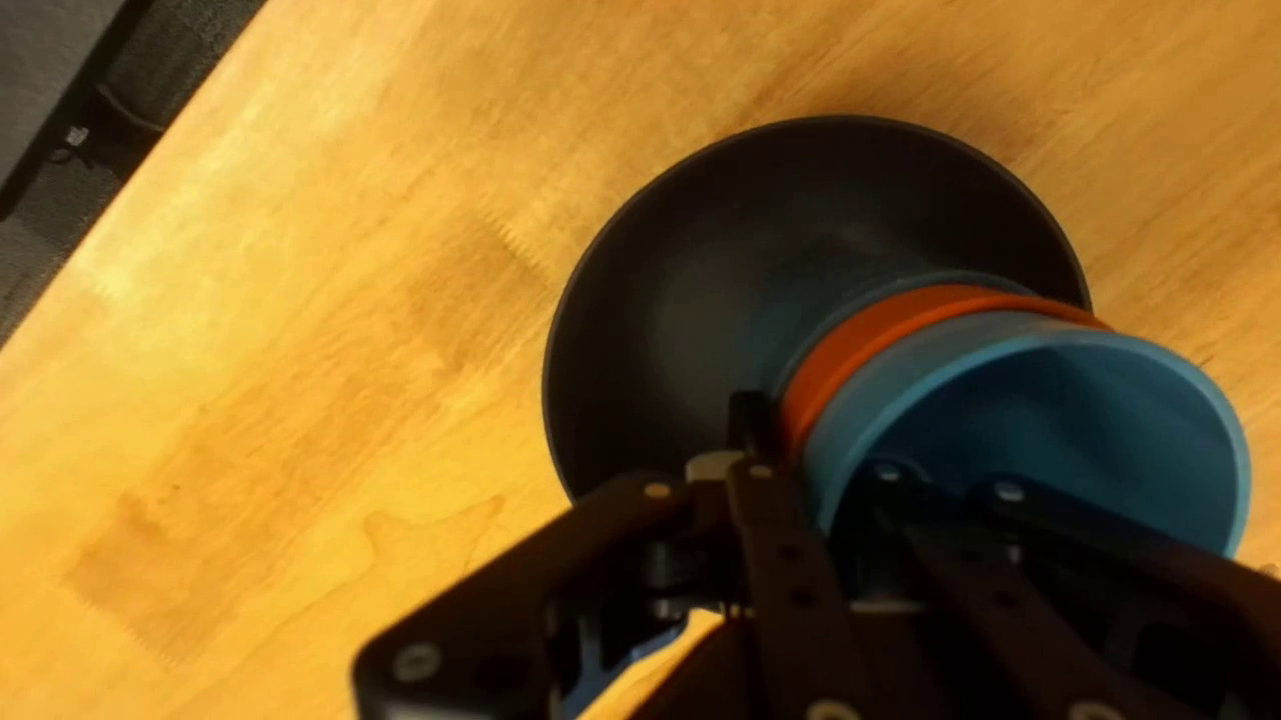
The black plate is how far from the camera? 0.264 m.
